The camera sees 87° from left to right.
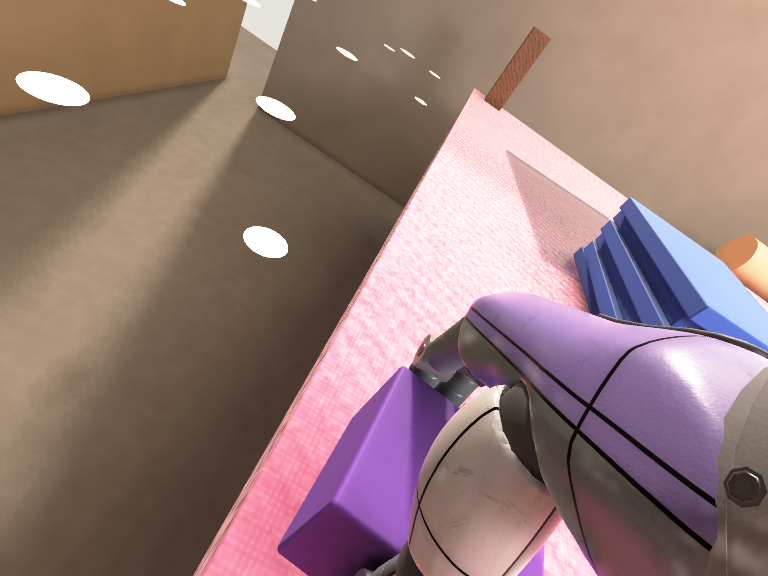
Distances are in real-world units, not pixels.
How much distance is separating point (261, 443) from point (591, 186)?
1334 mm

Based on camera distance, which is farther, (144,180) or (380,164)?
(380,164)

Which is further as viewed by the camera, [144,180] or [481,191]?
[144,180]

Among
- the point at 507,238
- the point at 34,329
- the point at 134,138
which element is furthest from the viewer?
the point at 134,138

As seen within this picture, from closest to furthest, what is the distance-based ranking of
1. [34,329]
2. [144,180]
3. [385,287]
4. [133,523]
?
[385,287] → [133,523] → [34,329] → [144,180]

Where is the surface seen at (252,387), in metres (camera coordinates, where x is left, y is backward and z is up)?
(0.357, -1.104, -0.270)

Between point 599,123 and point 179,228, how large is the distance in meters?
1.877

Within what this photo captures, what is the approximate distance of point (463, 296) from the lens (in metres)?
0.443

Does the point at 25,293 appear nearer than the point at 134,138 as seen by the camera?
Yes

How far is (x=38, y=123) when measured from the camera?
1.365 metres

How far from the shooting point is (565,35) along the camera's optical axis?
1774 millimetres

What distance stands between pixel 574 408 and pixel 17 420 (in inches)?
42.39

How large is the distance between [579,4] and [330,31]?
112.2cm

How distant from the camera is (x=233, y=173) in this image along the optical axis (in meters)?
1.740

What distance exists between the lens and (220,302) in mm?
1243

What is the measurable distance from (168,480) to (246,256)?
2.546 ft

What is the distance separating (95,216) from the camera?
48.23 inches

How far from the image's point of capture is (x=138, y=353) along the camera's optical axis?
101.0 cm

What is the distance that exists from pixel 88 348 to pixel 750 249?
7.474ft

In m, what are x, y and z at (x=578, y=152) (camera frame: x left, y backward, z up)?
(-0.956, -2.000, 0.666)

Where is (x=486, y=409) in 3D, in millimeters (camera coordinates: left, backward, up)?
(-22, -87, -26)

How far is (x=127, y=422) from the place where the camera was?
2.934ft

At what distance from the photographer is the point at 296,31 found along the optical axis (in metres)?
2.030
